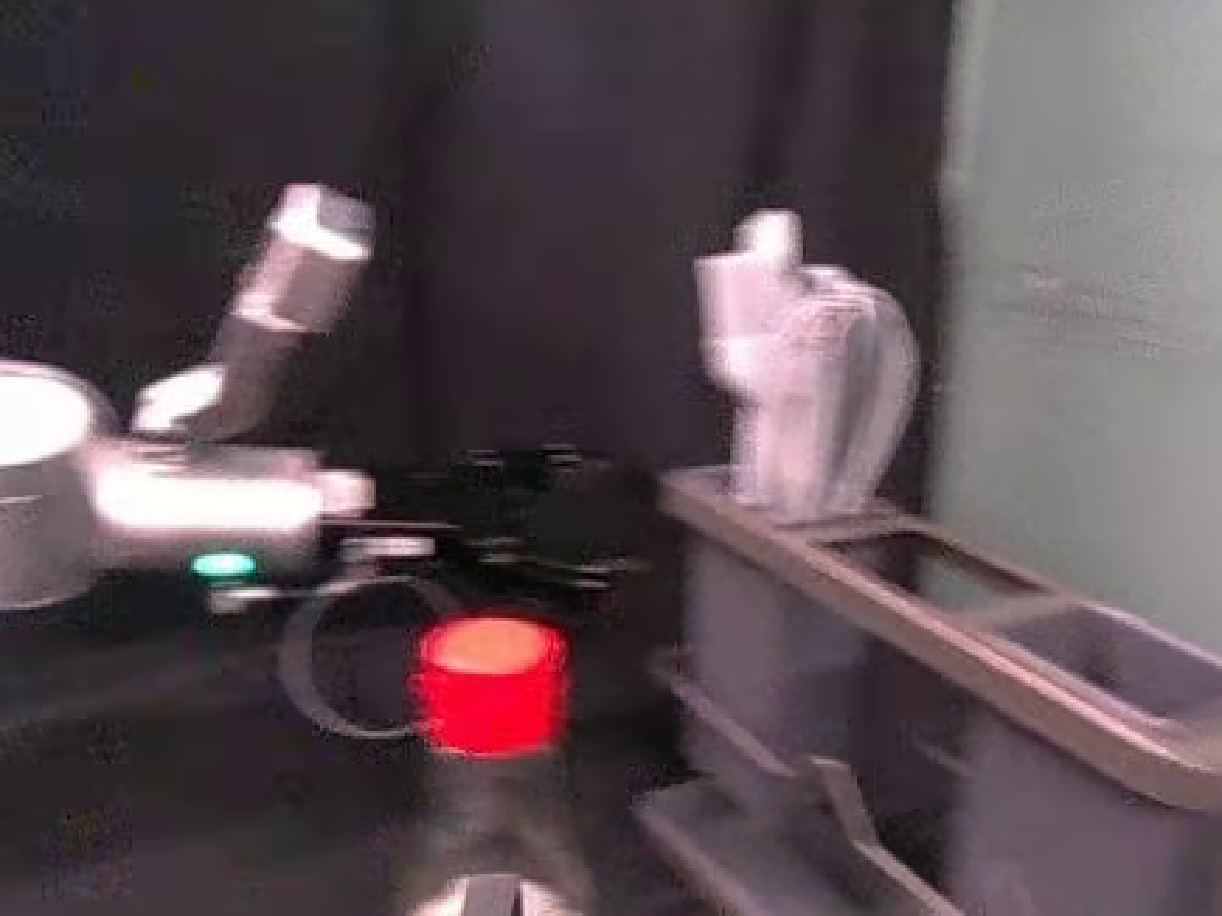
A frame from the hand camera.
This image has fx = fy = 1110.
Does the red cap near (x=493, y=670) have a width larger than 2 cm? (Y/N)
Y.

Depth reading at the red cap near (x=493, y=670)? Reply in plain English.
The red cap near (x=493, y=670) has a depth from the camera of 24.8 cm.

